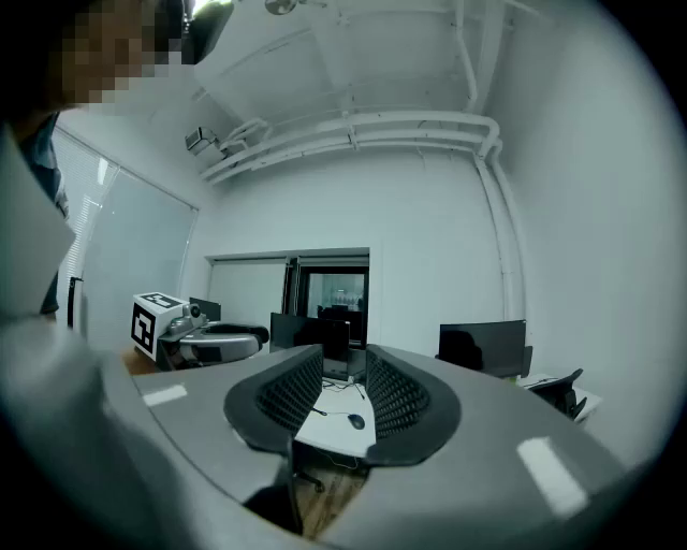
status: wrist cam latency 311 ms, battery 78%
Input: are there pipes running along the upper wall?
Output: Yes, white pipes run along the upper part of the wall.
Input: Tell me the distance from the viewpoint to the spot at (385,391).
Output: 8.2 cm
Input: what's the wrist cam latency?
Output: The wrist cam latency is 311 ms.
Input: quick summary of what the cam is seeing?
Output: A wide fisheye view of a white-walled office with monitors, a desk seen between two dark gripper fingers, a box with black-and-white markers on the left, and a person at the left edge.
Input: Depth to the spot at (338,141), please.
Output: 129.0 cm
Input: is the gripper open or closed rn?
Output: Open
